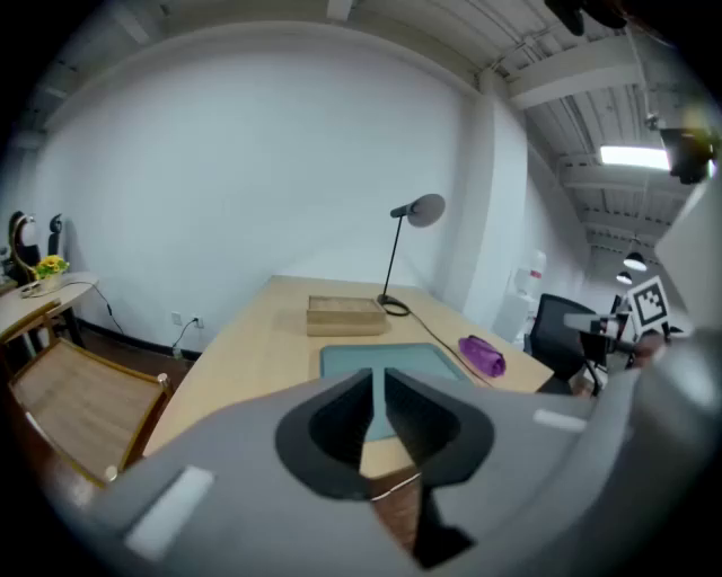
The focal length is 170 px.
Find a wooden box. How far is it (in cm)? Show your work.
Position in the image: (329, 316)
Opposite edges: (307, 315), (385, 315)
Span in the image = 385 - 307 = 78 px
Actual span ≈ 21.3 cm
Depth = focal length × actual span / span in the image = 170 × 21.3 / 78 = 46.4 cm
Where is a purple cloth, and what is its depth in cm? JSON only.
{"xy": [482, 355], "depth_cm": 38.0}
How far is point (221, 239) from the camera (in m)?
0.770
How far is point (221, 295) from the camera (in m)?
0.840
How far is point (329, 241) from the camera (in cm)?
98.5
